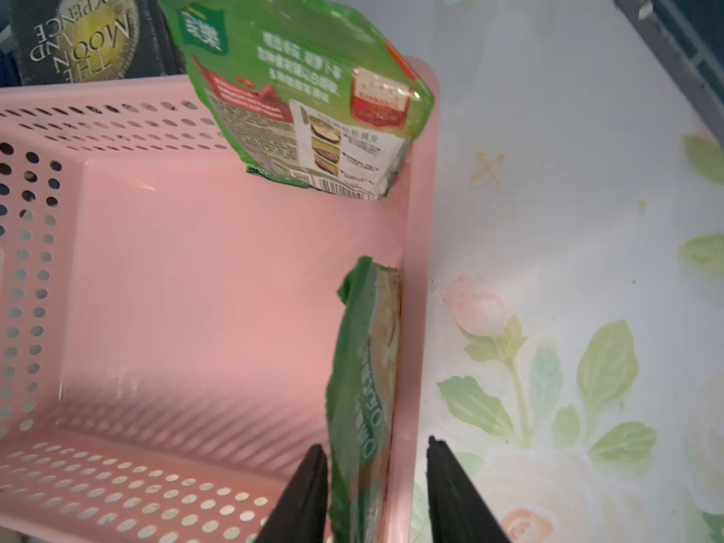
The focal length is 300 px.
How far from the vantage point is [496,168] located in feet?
0.704

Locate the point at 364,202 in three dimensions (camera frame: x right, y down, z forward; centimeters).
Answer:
(0.3, -4.8, 23.1)

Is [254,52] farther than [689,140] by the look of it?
No

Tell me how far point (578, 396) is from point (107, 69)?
0.443 m

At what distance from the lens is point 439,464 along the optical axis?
7.8 centimetres

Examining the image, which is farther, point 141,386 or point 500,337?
point 141,386

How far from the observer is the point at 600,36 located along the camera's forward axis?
8.11 inches

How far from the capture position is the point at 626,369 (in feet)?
0.607

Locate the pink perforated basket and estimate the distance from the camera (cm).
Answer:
(166,283), 26.7 cm

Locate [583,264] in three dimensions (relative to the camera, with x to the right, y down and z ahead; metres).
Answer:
(0.146, -0.004, 0.196)

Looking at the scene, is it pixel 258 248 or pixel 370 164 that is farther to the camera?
pixel 258 248

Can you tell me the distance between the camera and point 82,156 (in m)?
0.285

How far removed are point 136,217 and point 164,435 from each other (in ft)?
0.584

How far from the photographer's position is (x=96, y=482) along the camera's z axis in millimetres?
212

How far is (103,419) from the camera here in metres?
0.271

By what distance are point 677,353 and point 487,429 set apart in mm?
122

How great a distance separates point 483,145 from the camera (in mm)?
218

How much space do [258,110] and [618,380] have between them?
0.255 m
